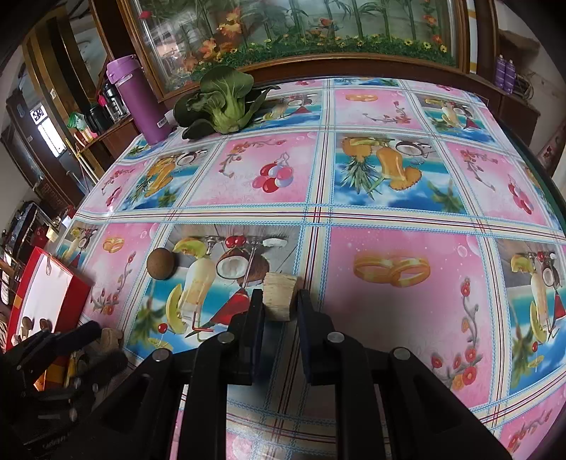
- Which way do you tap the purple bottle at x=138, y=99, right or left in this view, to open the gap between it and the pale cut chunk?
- Left.
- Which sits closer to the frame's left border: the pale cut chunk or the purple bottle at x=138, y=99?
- The purple bottle.
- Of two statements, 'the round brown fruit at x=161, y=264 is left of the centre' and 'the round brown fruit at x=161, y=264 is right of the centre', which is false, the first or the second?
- The second.
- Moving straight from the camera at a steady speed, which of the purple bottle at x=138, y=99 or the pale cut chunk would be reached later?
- The purple bottle.
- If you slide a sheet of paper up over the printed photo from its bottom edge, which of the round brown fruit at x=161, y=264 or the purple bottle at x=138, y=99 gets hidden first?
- The round brown fruit.
